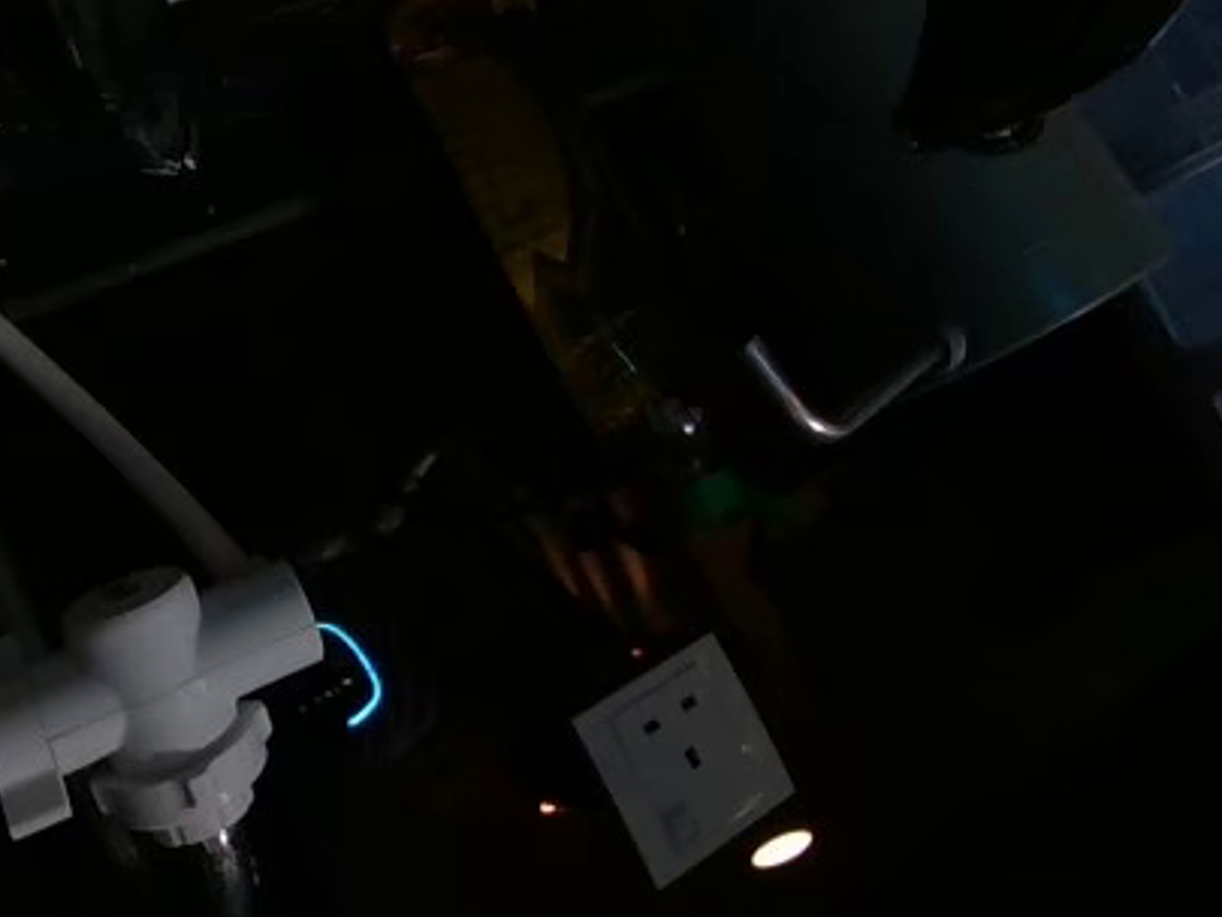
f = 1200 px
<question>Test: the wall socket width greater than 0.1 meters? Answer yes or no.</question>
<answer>No</answer>
